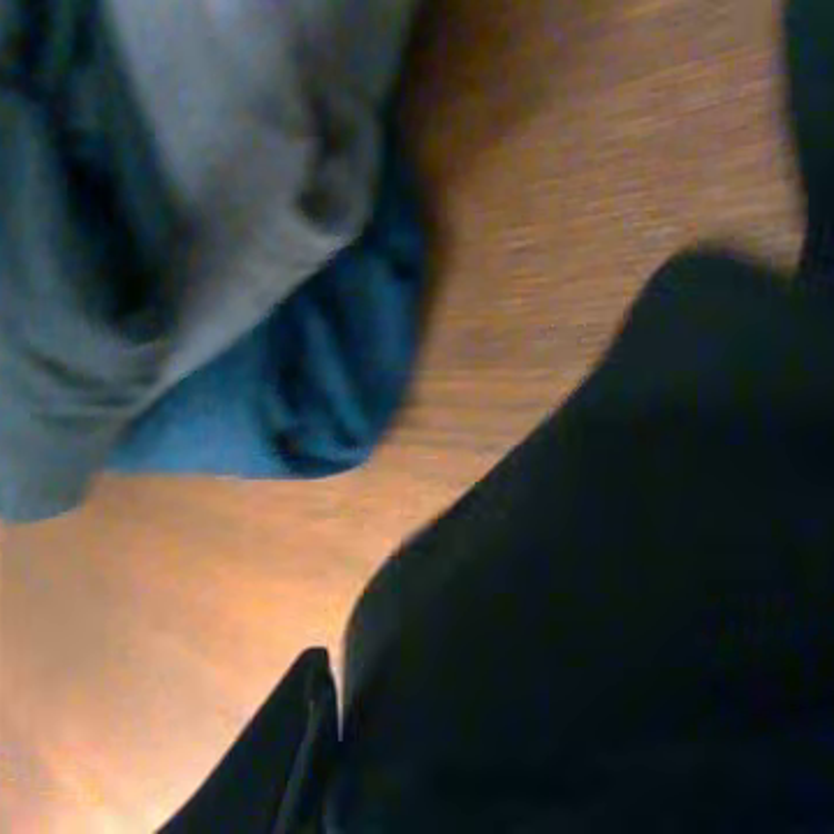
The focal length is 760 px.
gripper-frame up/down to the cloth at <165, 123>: up: 2.2 inches
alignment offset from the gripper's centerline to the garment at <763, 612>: right: 2.9 inches, then down: 1.2 inches
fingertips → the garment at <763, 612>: 3.6 inches
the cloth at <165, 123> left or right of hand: left
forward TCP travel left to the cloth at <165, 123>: 5.2 inches
